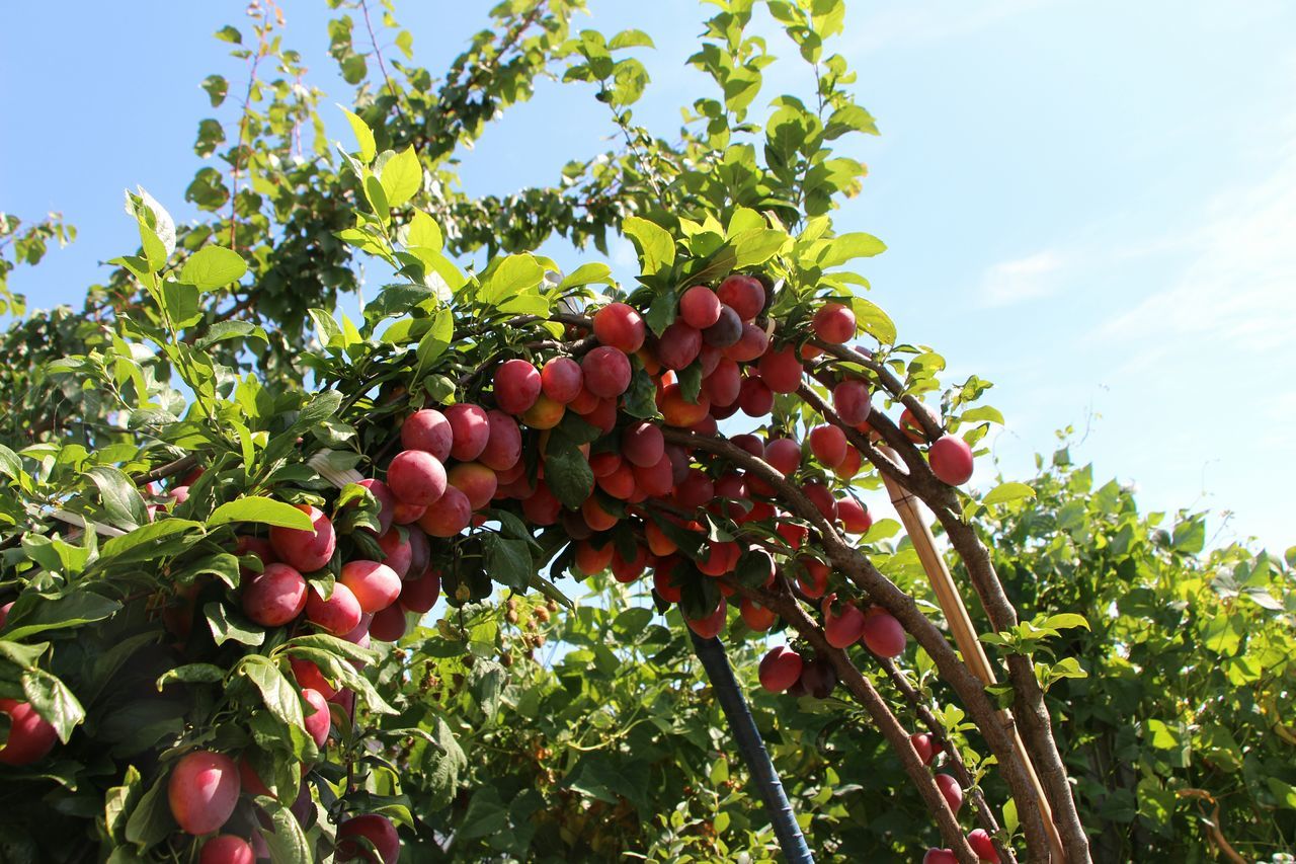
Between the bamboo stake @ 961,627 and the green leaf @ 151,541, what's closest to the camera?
the green leaf
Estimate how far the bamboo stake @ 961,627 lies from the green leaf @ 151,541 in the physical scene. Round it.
73 centimeters
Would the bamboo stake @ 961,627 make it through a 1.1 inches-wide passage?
yes
